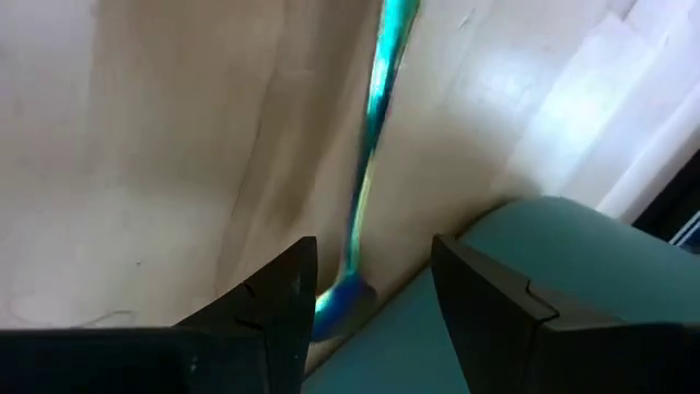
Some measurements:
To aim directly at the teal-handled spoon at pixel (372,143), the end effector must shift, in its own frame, up.
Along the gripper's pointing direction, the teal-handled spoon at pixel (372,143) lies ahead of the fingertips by 1.6 centimetres.
